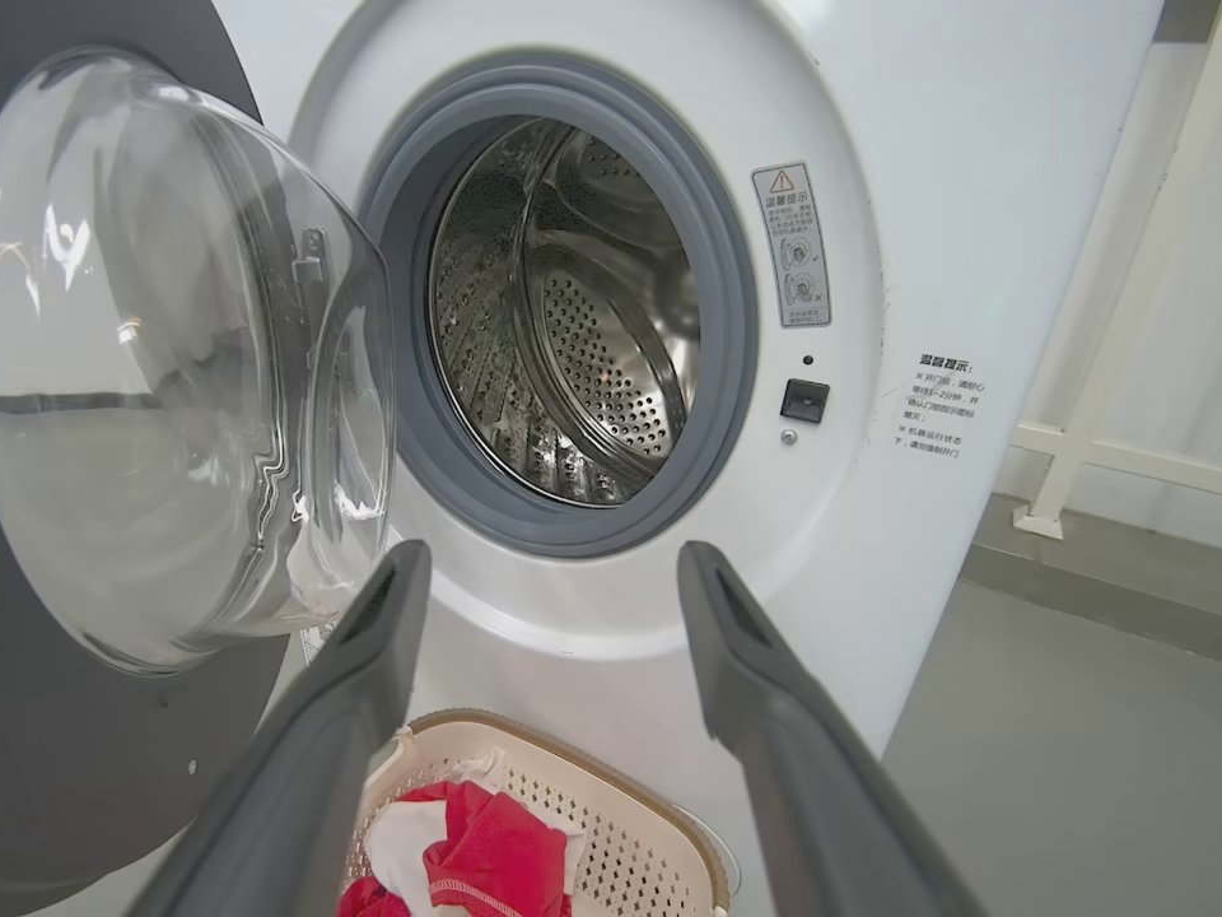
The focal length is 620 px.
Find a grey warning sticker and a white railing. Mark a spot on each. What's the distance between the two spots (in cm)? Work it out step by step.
Grey warning sticker: pixel (796, 243), depth ~ 32.3 cm
White railing: pixel (1119, 317), depth ~ 92.2 cm
Offset in the image plane ~ 79.4 cm
Depth offset = 92.2 - 32.3 = 59.9 cm
Distance = sqrt(offset in the image plane**2 + depth offset**2) = sqrt(79.4**2 + 59.9**2) = 99.5 cm
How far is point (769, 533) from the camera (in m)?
0.39
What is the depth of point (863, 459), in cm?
32.8
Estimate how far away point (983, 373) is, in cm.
28.4
